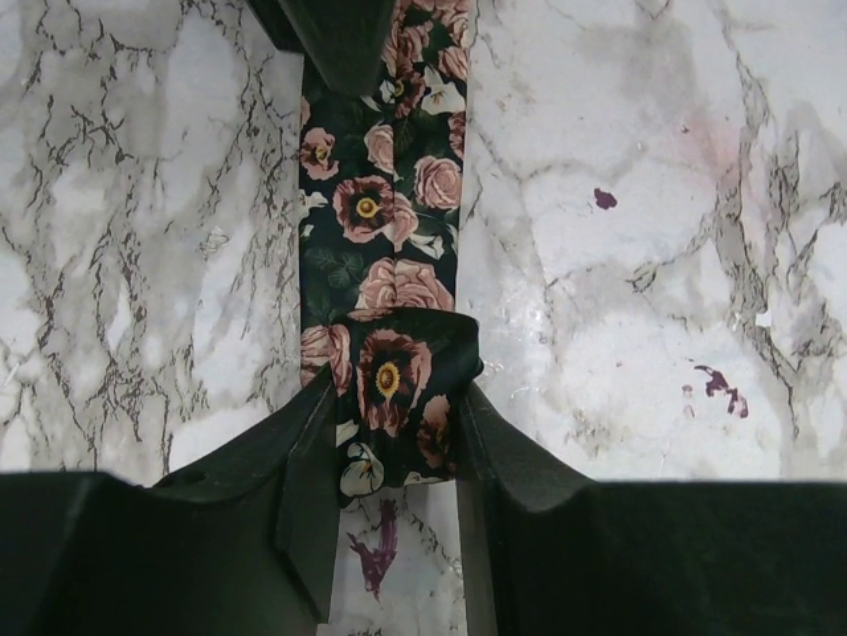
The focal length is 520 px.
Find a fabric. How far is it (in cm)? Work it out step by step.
Location: (384, 153)
Endpoints: (301, 250), (456, 246)
Apparent span = √((456 − 301)² + (250 − 246)²) = 155 px
Actual span ≈ 5.2 cm
Depth = focal length × actual span / apparent span = 520 × 5.2 / 155 = 17.4 cm
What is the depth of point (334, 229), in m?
0.167
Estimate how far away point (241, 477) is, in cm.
7.3
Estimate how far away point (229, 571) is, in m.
0.058
